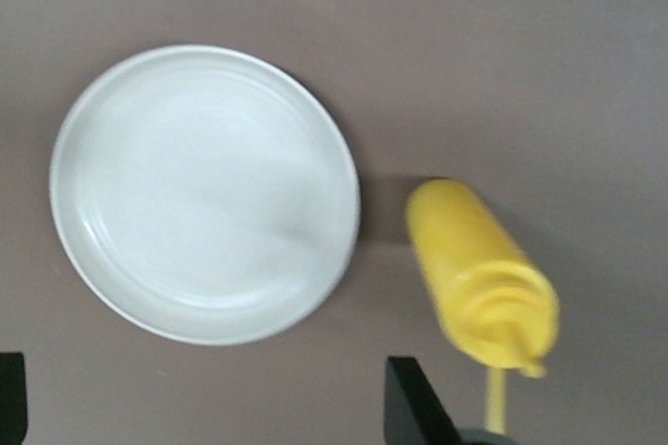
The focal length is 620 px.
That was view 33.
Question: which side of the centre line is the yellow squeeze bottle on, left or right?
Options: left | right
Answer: right

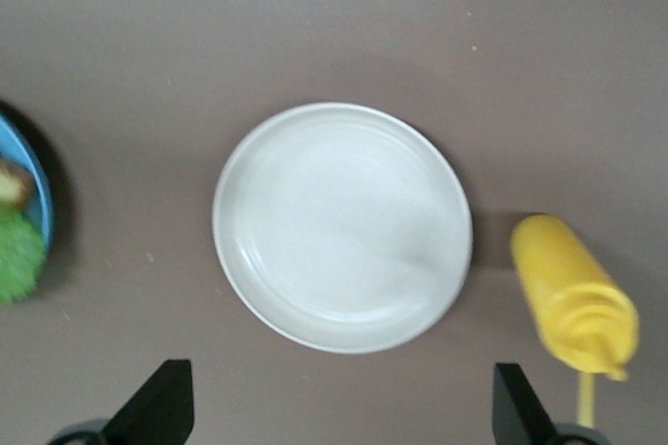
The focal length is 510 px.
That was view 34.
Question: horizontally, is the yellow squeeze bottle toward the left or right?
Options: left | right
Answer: right

